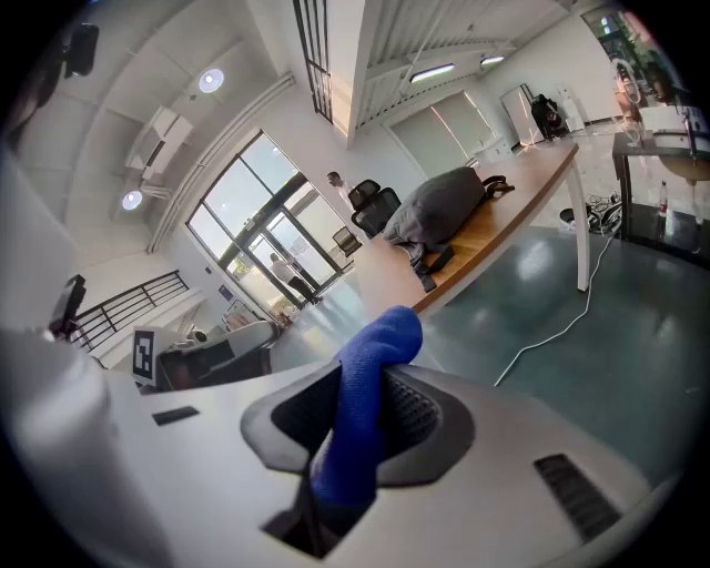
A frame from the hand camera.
How far do you reckon the rolled cloth seen at x=372, y=378 is from the point at x=239, y=154? (Unit: meters)
=> 5.76 meters
Please give distance of the point at x=328, y=354 from the point at x=252, y=176. (Unit: meters)
=> 4.74 meters
distance camera the rolled cloth seen at x=372, y=378
(Unit: meters)
=> 0.09 meters
